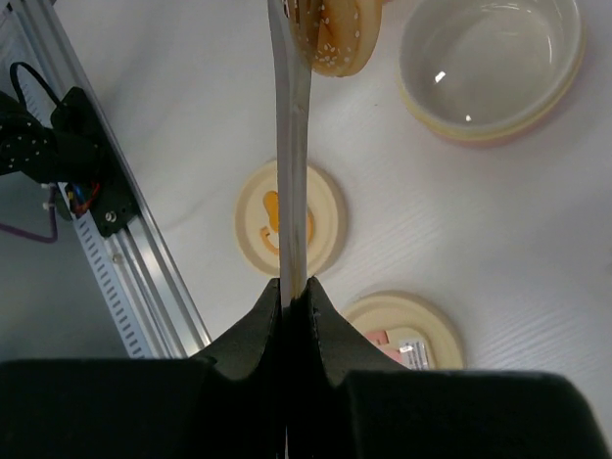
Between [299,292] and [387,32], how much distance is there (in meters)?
0.285

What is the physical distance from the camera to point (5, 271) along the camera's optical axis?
60.6cm

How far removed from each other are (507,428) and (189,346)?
44.9 cm

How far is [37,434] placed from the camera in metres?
0.030

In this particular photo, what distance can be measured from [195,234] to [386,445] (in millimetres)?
419

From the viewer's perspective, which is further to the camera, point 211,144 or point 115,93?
point 115,93

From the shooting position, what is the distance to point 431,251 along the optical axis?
31.6 cm

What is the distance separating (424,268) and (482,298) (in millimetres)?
49

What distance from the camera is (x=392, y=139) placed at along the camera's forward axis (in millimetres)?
327

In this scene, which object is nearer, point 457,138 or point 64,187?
point 457,138

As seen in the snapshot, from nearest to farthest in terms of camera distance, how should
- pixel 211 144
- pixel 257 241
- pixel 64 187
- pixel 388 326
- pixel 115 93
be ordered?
pixel 388 326 < pixel 257 241 < pixel 211 144 < pixel 115 93 < pixel 64 187

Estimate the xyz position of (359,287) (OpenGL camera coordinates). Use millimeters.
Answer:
(48, -52, -345)

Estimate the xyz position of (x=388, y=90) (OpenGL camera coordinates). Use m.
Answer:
(0.070, 0.118, -0.327)

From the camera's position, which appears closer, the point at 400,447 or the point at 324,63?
the point at 400,447

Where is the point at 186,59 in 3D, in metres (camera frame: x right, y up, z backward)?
(-0.132, 0.189, -0.423)

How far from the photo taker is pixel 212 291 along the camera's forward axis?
16.52 inches

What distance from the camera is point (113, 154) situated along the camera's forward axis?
475 mm

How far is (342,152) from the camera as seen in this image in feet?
1.140

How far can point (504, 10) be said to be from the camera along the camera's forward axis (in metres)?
0.273

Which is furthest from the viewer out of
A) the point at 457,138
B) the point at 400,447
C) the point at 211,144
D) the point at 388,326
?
the point at 211,144

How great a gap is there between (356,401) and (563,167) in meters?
0.307

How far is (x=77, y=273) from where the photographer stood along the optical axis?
52.3 centimetres
